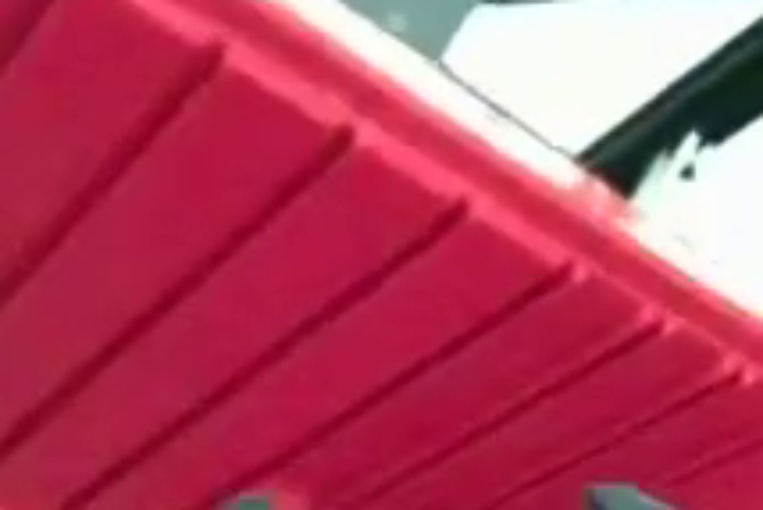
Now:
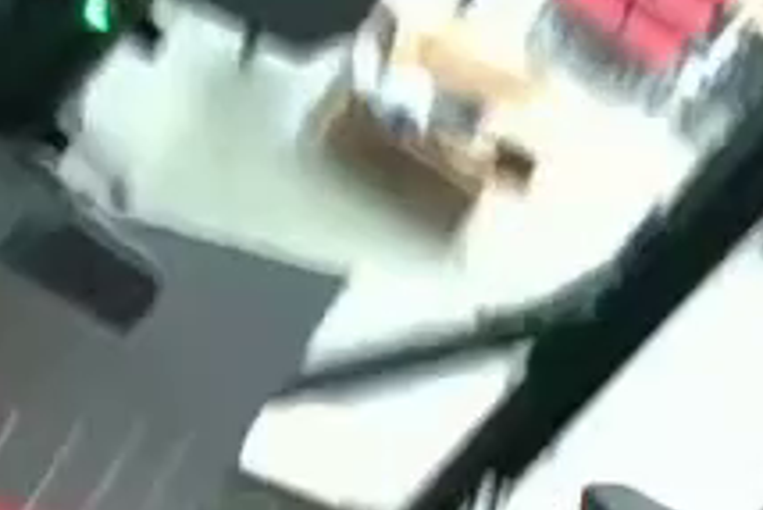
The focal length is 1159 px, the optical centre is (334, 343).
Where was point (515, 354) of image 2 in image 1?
out of view
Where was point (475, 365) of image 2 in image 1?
out of view
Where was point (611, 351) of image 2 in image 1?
out of view
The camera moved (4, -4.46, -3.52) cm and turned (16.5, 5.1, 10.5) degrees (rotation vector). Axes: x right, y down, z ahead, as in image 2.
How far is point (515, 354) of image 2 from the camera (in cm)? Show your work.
In image 1: out of view, so can't triangulate
Estimated depth ≈ 62.0 cm
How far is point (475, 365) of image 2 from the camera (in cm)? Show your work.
In image 1: out of view, so can't triangulate
Estimated depth ≈ 62.7 cm
